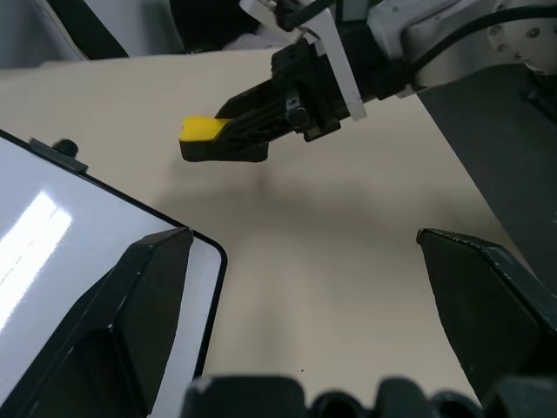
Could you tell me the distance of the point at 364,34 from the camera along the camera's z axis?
0.191 metres

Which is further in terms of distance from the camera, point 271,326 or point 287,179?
point 287,179

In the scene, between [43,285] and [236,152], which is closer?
[43,285]

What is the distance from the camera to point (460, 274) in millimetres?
81

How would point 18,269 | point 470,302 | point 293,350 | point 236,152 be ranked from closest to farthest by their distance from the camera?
point 470,302 < point 18,269 < point 293,350 < point 236,152

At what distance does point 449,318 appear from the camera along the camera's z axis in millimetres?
86

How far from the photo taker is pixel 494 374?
0.069 m

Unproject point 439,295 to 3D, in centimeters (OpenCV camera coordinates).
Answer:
(4.3, 2.3, 9.2)

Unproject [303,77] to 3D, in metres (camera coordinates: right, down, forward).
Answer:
(0.015, -0.079, 0.203)

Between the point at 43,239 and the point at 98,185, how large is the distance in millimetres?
45

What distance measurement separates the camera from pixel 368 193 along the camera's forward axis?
276 millimetres

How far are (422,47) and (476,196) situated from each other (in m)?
0.142

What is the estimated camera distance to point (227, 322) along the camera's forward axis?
20.5 centimetres

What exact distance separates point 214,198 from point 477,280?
22.6 centimetres

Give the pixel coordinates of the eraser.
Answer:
[202,130]

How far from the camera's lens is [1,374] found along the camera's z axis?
0.132m

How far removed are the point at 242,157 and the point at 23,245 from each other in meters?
0.140

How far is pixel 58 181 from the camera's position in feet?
0.623
